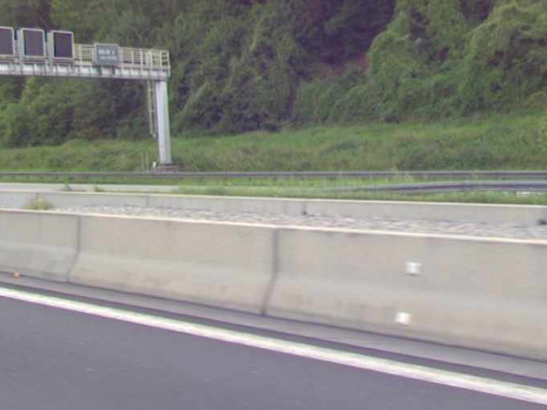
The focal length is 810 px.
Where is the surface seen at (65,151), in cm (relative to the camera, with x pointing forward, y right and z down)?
(7331, -1857, -470)

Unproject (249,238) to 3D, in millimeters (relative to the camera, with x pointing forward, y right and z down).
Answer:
(8271, -234, 332)

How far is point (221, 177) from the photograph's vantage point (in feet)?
158

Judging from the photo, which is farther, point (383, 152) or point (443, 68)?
point (443, 68)

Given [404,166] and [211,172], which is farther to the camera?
[211,172]

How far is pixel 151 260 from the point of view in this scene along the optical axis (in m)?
9.37

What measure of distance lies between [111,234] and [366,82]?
47.1 metres

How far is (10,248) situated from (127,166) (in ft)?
160

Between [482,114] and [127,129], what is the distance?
3879cm

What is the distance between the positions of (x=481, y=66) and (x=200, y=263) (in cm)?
4226

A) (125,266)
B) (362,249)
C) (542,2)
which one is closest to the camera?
(362,249)

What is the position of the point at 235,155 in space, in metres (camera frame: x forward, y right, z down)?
(53.35, -2.41, -3.18)

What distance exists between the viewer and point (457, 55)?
55.2 m

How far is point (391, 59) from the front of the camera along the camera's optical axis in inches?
2148

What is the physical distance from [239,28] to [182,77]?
27.2ft

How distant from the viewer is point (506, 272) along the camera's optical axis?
628 centimetres

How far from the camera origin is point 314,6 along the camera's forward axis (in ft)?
211

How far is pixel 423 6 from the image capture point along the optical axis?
57760 millimetres

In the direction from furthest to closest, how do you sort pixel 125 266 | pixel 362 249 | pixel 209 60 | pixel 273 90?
pixel 209 60
pixel 273 90
pixel 125 266
pixel 362 249

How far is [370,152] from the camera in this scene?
47026mm

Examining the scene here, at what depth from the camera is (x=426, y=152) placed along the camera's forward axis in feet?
142

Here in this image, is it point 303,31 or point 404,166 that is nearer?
point 404,166

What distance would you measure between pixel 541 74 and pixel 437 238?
1604 inches
